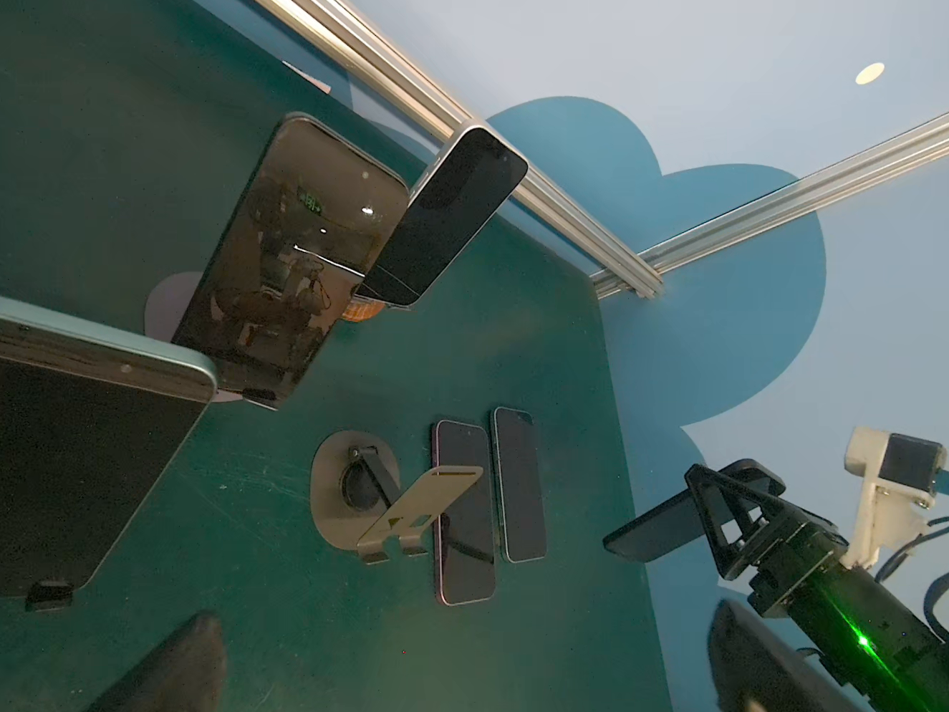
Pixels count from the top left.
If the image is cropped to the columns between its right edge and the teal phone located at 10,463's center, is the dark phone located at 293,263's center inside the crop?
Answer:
yes
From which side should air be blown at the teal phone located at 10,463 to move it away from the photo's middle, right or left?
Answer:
right
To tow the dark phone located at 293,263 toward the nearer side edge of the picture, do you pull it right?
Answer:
no
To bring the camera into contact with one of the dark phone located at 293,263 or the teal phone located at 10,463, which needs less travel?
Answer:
the teal phone
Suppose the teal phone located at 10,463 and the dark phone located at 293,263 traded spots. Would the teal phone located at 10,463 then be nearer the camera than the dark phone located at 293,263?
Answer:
no
